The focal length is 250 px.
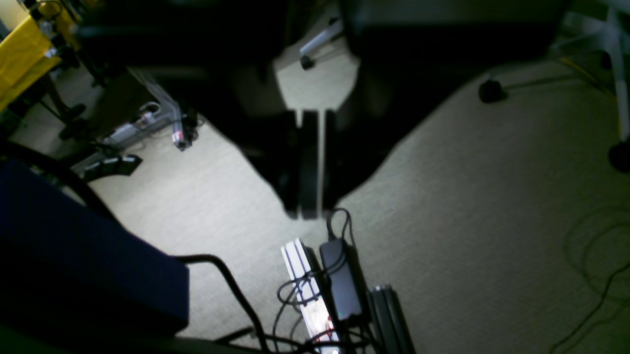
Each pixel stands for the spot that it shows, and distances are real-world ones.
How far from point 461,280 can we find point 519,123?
0.55 m

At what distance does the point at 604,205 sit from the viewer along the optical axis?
0.61 m

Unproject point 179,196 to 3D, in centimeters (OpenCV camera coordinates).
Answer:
(-63.4, 9.8, 121.0)

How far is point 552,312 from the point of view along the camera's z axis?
1.713 feet

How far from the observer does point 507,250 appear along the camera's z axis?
62.0 cm

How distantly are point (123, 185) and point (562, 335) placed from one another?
70.18 inches

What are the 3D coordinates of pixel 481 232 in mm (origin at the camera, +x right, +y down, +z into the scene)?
(418, 142, 662)

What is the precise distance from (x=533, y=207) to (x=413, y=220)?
0.904 ft

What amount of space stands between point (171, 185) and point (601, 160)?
1582 mm

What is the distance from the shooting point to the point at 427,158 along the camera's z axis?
2.786ft

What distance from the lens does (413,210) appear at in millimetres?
754

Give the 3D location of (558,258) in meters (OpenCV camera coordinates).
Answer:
(0.534, 0.180, 0.577)

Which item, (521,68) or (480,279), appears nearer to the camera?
(480,279)

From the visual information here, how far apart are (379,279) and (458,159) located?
0.45 metres

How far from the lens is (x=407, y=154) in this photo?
887 millimetres

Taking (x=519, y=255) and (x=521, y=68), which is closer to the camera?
(x=519, y=255)

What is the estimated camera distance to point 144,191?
51.83 inches

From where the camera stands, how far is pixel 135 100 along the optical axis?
198.6cm

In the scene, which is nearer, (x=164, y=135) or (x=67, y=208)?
(x=67, y=208)

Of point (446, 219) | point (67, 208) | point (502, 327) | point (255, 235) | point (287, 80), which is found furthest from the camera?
point (287, 80)

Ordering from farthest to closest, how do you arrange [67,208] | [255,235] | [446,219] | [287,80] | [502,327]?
[287,80]
[255,235]
[446,219]
[502,327]
[67,208]

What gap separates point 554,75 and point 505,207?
57.5 cm

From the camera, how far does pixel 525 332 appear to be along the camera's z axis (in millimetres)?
520
